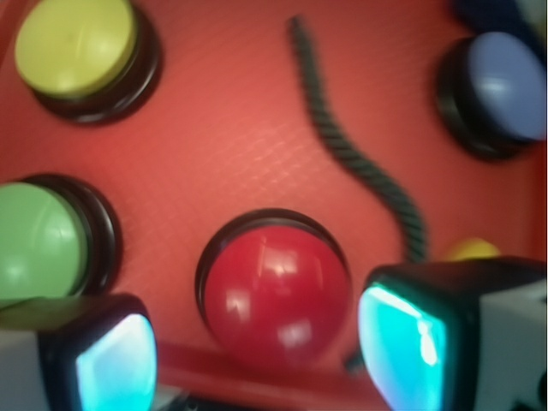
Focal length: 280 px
Question: Where in the image can you see a green button?
Answer: [38, 244]

Question: Quick one: depth of the spot at pixel [85, 169] (inches)?
Answer: 6.6 inches

